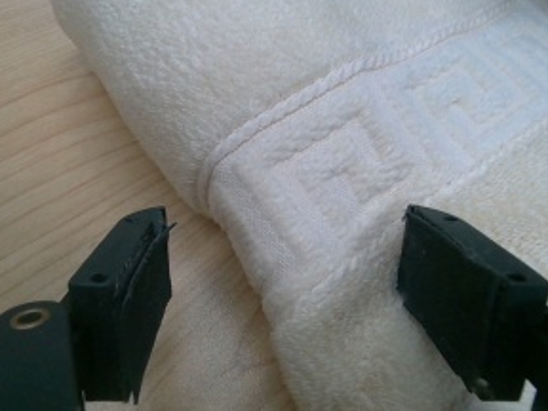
Question: From where this photo was taken, how far away is the spot at pixel <73, 293>? Round it. Tell me briefly.
Answer: Depth: 7 centimeters.

Question: Of the two, the spot at pixel <480, 221> and the spot at pixel <58, 242>, which one is farther back? Tell me briefly.
Answer: Looks like the spot at pixel <58, 242>.

Question: Need depth of the spot at pixel <4, 282> from the camera. Round it. Tell me briefly.
Answer: 12 centimeters, roughly.

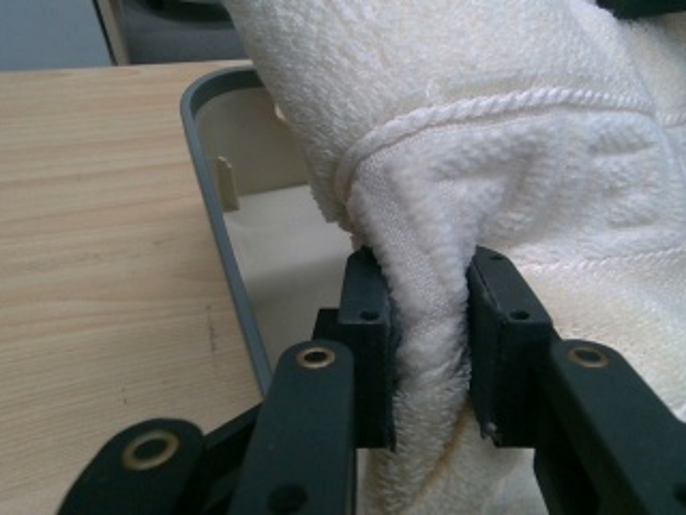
Question: From where this photo was taken, how far away is the spot at pixel <389, 312>? Round it. Tell me briefly.
Answer: Depth: 8 centimeters.

Question: Of the two, the spot at pixel <226, 80> and the spot at pixel <352, 204>, which one is farther back? Tell me briefly.
Answer: Looks like the spot at pixel <226, 80>.

Question: Need depth of the spot at pixel <545, 342> from the camera. Round it. Tell me briefly.
Answer: 7 centimeters, roughly.

